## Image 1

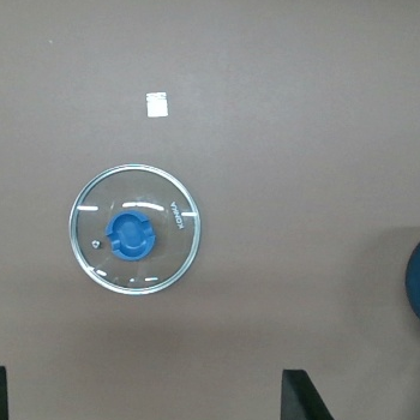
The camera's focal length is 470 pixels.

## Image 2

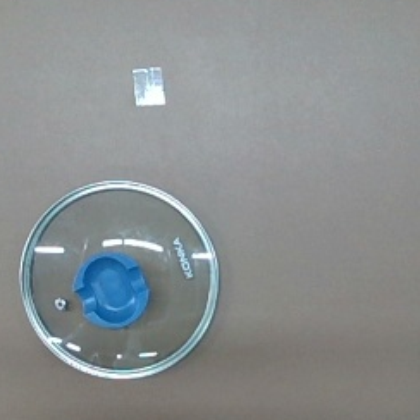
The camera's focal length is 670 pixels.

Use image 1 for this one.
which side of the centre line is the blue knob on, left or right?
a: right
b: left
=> b
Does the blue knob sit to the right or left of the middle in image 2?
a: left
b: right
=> a
